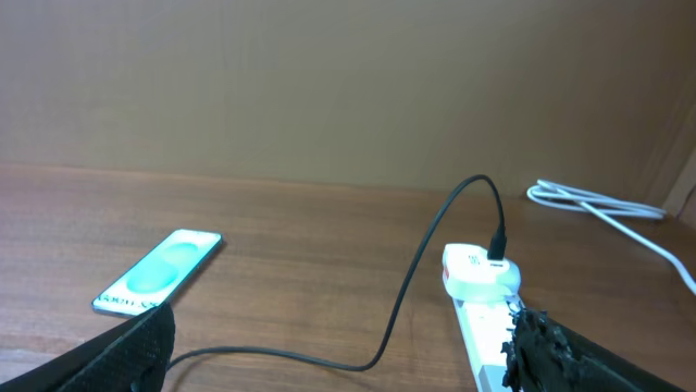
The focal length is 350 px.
> If I tell a helper to swap the white adapter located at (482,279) with the phone, in which direction would they carry the white adapter across the image, left or right?
Left.
> If I pad the canvas so the phone ends up centred, which side needs the extra padding, left or right?
Left.
> If someone looks at this photo as it is, which side, left or right, should they search for the white adapter?
Right.
